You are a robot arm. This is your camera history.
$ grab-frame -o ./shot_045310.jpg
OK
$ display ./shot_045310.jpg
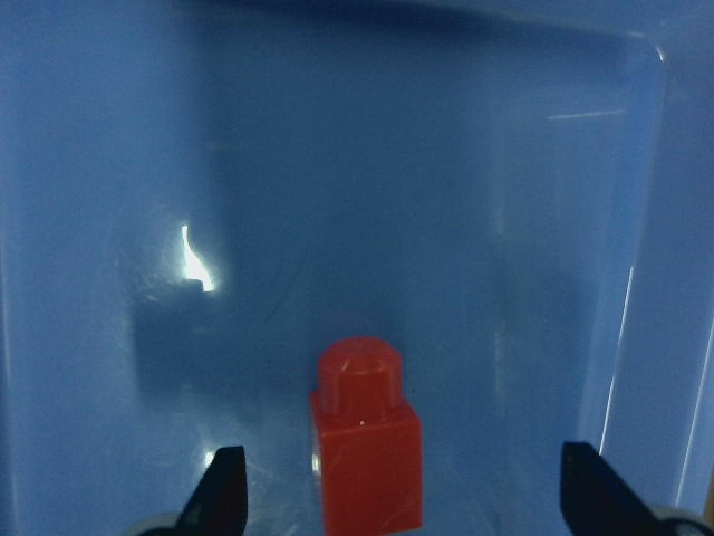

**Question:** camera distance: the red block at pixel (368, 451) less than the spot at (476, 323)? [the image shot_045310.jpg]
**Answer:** yep

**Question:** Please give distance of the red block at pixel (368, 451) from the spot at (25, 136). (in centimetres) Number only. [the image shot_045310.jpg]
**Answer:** 13.4

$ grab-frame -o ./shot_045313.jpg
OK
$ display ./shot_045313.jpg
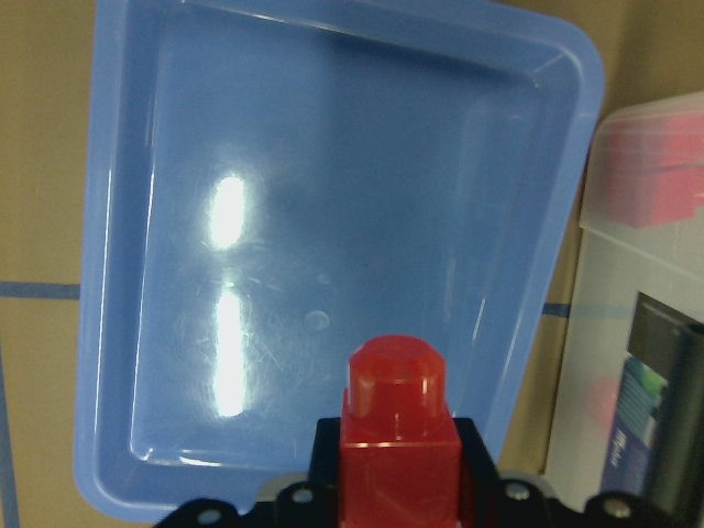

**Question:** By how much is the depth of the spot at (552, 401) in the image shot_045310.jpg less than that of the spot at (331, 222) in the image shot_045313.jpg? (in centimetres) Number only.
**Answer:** 11.3

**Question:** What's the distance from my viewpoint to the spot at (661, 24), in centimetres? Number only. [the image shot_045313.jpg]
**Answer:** 30.7

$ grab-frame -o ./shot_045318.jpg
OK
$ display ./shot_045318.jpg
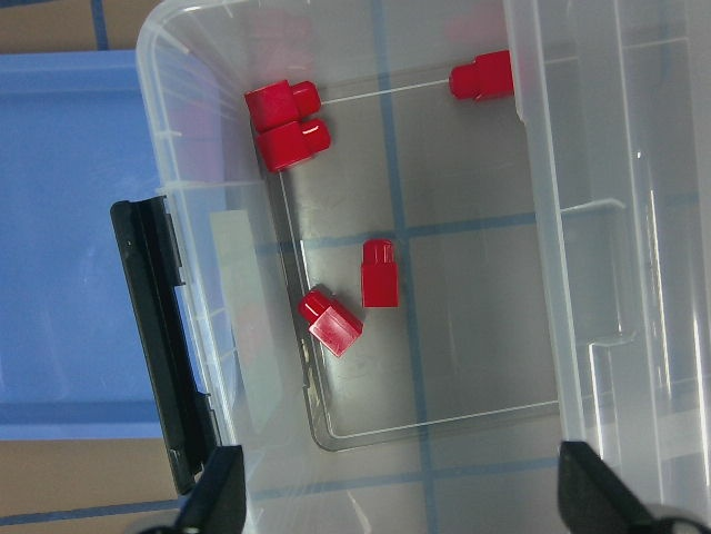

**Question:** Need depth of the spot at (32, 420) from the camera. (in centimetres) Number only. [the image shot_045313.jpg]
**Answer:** 34.1

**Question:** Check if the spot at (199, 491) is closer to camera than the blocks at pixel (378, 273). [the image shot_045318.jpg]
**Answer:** yep

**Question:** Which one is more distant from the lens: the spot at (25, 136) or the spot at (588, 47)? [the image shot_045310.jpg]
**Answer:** spot at (588, 47)

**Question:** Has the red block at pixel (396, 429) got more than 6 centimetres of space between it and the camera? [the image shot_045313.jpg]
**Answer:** yep

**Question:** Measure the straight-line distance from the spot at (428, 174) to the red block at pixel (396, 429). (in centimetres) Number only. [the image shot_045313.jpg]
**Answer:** 20.6

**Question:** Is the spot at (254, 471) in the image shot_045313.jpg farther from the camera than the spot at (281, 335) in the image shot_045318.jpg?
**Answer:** nope

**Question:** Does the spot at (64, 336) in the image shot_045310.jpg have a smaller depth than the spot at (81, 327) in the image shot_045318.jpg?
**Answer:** yep

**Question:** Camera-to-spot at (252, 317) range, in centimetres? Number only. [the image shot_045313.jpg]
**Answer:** 32.7

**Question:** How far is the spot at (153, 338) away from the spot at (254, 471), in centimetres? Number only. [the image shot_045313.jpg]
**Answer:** 11.7

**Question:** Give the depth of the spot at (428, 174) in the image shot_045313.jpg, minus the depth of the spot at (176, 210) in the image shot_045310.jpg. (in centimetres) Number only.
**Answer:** 15.7

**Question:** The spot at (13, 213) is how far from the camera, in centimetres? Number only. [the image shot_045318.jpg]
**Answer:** 46.5

